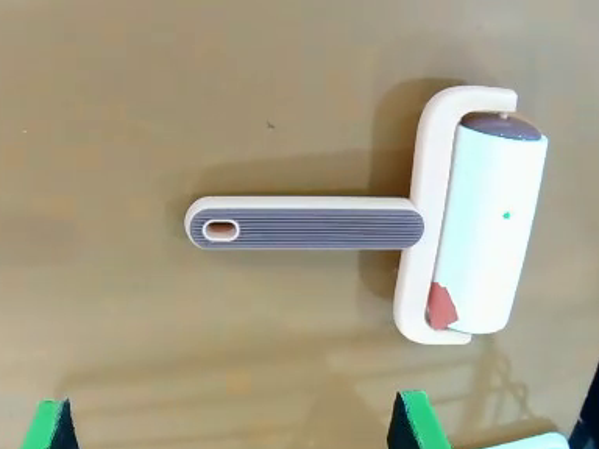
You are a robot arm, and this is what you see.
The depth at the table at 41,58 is 0.226 m.
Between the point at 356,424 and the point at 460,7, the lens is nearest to the point at 460,7.
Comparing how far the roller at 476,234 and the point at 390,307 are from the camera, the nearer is the roller at 476,234.
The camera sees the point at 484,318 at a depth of 0.286 m.
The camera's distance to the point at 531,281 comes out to 0.338 m.
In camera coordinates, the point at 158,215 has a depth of 0.267 m.
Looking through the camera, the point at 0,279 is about 0.259 m away.
